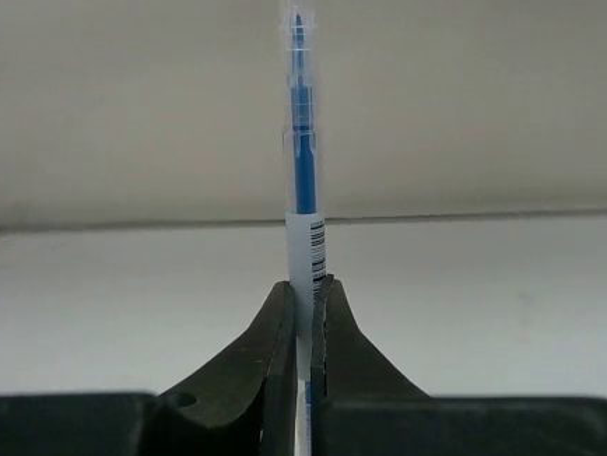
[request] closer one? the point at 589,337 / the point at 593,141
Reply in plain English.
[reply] Should be the point at 589,337.
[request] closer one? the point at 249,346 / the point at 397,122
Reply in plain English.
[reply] Should be the point at 249,346.
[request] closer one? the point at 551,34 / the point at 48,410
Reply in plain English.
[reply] Should be the point at 48,410.
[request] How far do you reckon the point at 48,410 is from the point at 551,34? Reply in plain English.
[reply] Approximately 55.5 cm.
